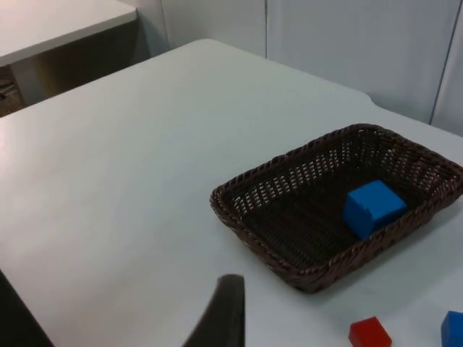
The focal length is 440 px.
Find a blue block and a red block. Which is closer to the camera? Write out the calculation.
Blue block: at (372, 208), depth ≈ 52.1 cm
Red block: at (369, 333), depth ≈ 44.0 cm
Depths: 44.0 < 52.1
Closer to the camera: red block
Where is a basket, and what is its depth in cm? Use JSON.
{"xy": [289, 217], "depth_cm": 59.4}
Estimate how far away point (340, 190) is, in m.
0.633
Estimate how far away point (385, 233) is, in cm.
48.5
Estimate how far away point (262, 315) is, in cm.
49.3
